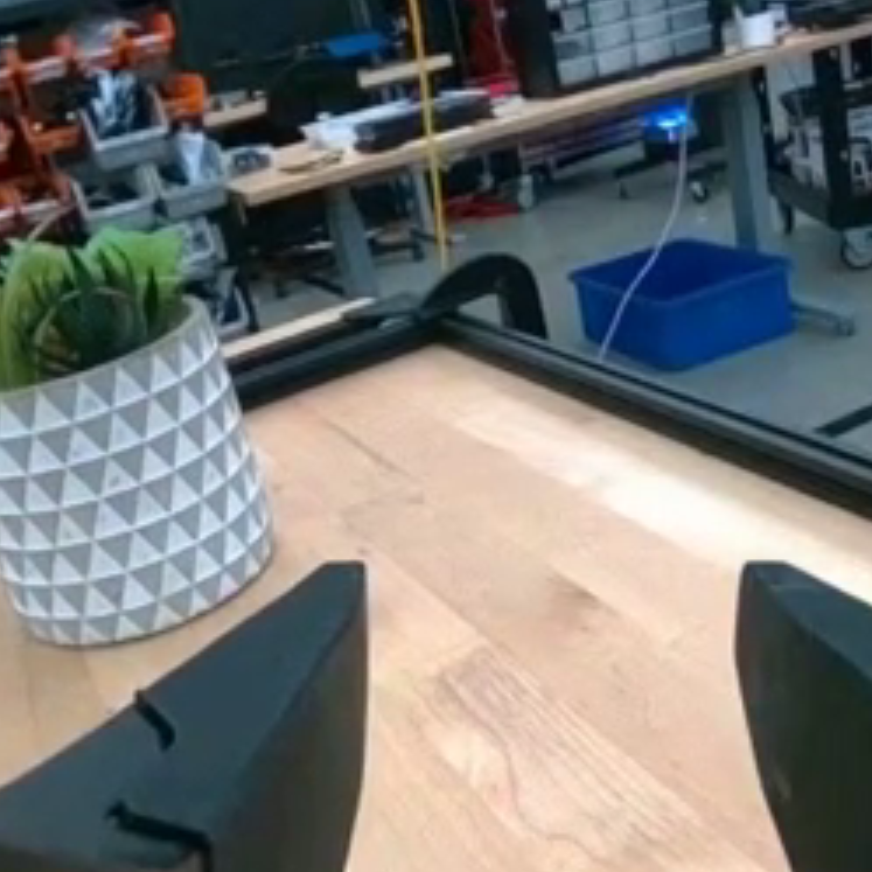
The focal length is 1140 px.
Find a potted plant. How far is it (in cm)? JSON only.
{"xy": [78, 400], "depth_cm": 45.8}
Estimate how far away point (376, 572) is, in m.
0.509
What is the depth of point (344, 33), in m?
3.700
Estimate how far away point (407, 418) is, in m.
0.679
